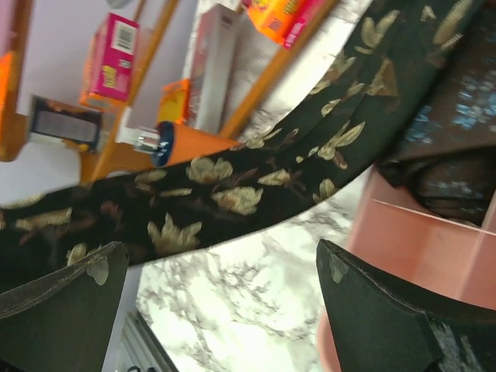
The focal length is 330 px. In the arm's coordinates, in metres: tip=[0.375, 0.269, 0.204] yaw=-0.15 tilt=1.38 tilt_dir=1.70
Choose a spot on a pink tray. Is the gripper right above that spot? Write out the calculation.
Pink tray: at (448, 258)
Going straight down, the gripper lands at: (424, 278)
Offset right in the picture: about 0.020 m
Offset up in the picture: about 0.012 m
Picture right, in the arm's axes = (cos(yaw), sin(yaw)) = (cos(-0.15), sin(-0.15)) = (0.989, -0.149)
Picture up, in the arm's axes = (-sin(yaw), cos(yaw)) = (0.149, 0.989)
Move = offset right * picture right + offset up * picture up = 0.020 * (0.989, -0.149) + 0.012 * (0.149, 0.989) = (0.022, 0.009) m
Goal = tip + move = (0.375, 0.269) + (0.022, 0.009) = (0.397, 0.278) m
Length of the move = sqrt(0.022^2 + 0.009^2) = 0.024 m
Lined up (within 0.02 m)? 0.024 >= 0.02, so no
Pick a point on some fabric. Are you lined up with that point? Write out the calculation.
Fabric: at (447, 157)
Going straight down, the gripper lands at: (424, 278)
Offset right in the picture: about 0.063 m
Offset up in the picture: about 0.049 m
Picture right, in the arm's axes = (cos(yaw), sin(yaw)) = (cos(-0.15), sin(-0.15)) = (0.989, -0.149)
Picture up, in the arm's axes = (-sin(yaw), cos(yaw)) = (0.149, 0.989)
Move = offset right * picture right + offset up * picture up = 0.063 * (0.989, -0.149) + 0.049 * (0.149, 0.989) = (0.070, 0.039) m
Goal = tip + move = (0.375, 0.269) + (0.070, 0.039) = (0.445, 0.308) m
Length of the move = sqrt(0.070^2 + 0.039^2) = 0.080 m
Lined up (within 0.02 m)? 0.080 >= 0.02, so no
